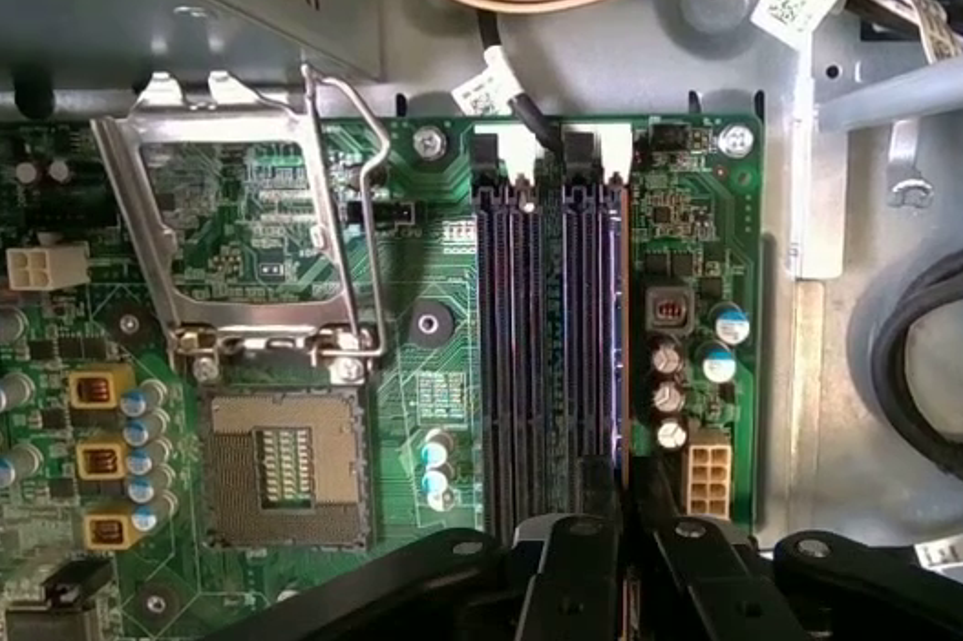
* **grip width for the white connector at 44,269:** 1.0 centimetres.
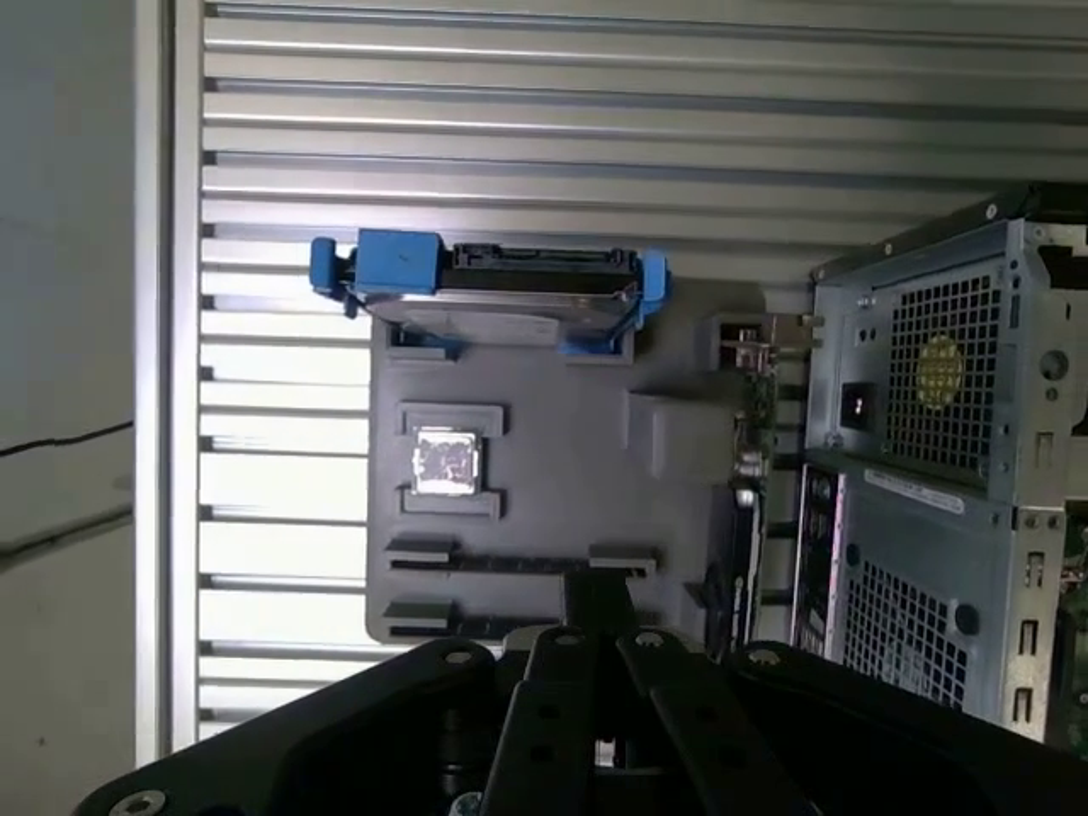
* **grip width for the square silver processor:** 3.6 centimetres.
